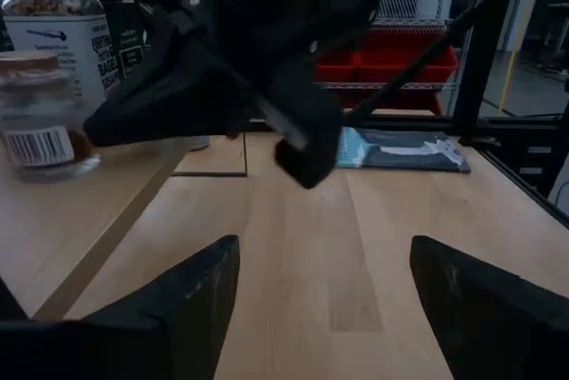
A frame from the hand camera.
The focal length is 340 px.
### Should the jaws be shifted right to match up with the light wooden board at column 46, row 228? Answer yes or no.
No.

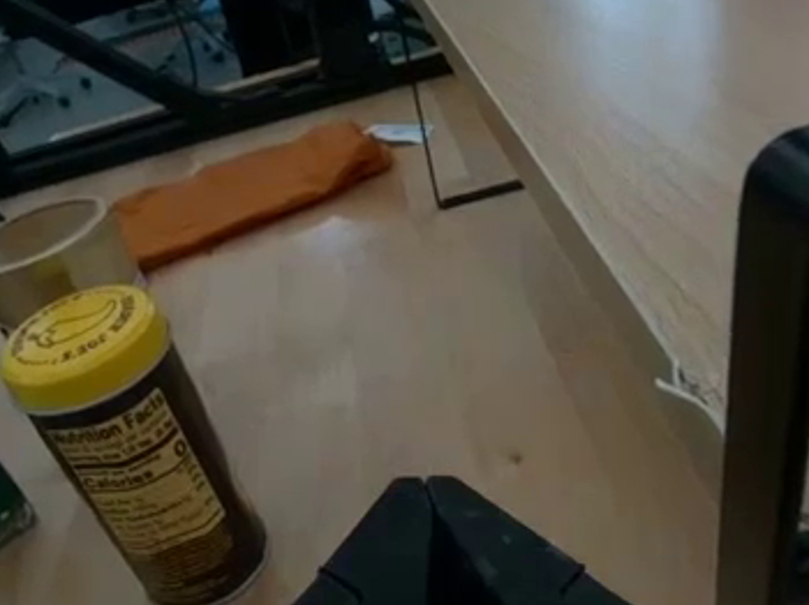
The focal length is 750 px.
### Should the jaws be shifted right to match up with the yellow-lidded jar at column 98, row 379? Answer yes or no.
No.

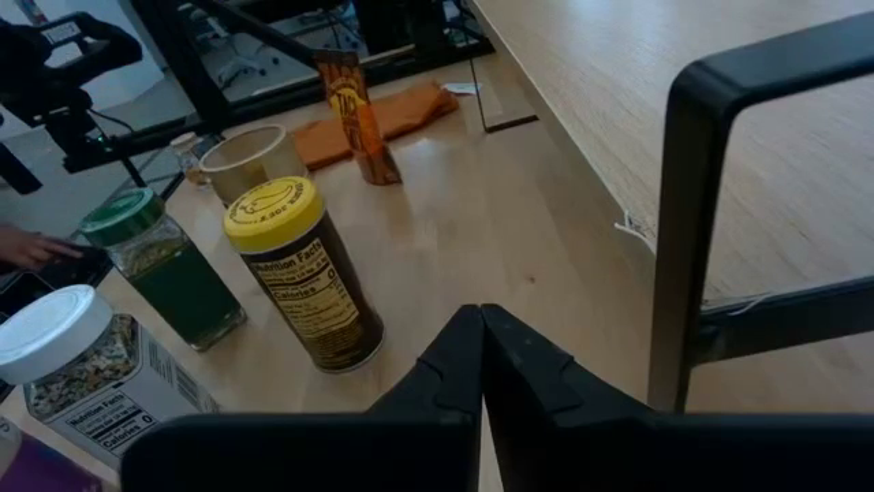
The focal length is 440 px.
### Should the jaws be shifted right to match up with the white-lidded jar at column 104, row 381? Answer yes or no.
No.

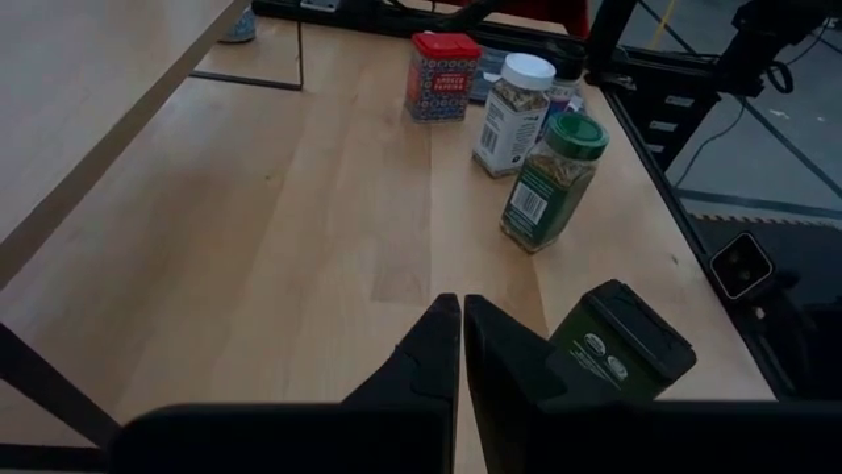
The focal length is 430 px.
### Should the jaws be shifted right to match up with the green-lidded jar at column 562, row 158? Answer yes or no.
Yes.

